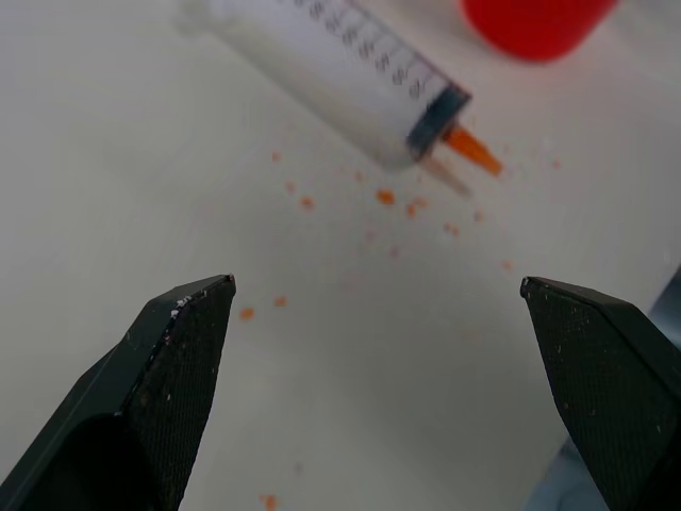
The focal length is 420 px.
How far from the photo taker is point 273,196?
178 millimetres

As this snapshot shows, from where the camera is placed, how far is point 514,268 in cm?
18.6

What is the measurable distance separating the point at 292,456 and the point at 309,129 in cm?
13.8

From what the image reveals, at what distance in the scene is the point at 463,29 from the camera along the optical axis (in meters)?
0.238

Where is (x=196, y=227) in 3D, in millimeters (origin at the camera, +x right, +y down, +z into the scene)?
(-57, -12, 164)

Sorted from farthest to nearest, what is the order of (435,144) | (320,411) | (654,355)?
1. (435,144)
2. (320,411)
3. (654,355)

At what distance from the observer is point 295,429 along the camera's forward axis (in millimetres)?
138

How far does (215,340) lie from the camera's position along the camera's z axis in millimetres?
88

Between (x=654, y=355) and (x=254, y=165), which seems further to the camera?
(x=254, y=165)

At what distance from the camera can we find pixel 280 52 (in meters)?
0.207

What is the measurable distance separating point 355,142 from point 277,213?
2.12 inches

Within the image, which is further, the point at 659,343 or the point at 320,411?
the point at 320,411

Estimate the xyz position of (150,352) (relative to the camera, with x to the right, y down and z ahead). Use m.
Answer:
(-0.029, 0.014, 0.063)

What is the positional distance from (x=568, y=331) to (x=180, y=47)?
0.662 ft

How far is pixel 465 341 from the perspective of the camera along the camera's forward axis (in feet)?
0.544

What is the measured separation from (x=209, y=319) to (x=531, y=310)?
2.98 inches

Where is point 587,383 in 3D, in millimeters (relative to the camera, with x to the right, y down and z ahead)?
(45, 23, 76)

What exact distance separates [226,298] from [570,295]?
0.074m

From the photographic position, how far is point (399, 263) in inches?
7.02

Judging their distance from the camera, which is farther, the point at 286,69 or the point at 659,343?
the point at 286,69

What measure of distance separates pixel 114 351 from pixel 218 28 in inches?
7.55

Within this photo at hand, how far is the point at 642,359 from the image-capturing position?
0.206 ft

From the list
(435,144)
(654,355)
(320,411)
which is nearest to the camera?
(654,355)
